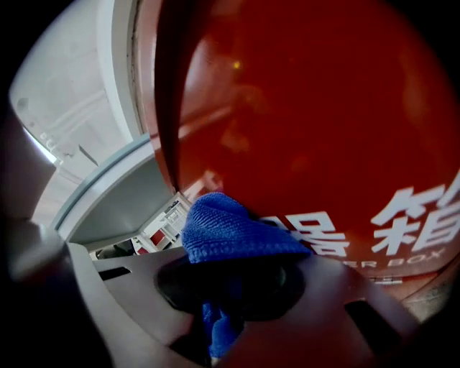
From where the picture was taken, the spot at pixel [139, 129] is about 85.9 centimeters away.
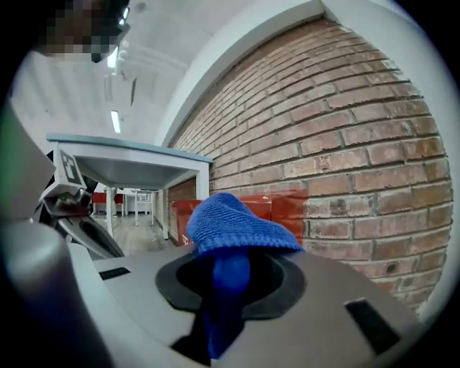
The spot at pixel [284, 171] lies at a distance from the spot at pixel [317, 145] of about 12.8 centimeters.
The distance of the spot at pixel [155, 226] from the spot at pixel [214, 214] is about 245.8 centimeters.
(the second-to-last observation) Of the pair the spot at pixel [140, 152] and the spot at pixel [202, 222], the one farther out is the spot at pixel [140, 152].
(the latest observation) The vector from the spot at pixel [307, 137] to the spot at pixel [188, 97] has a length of 106.5 centimeters.
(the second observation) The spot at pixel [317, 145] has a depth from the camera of 25.6 centimeters.
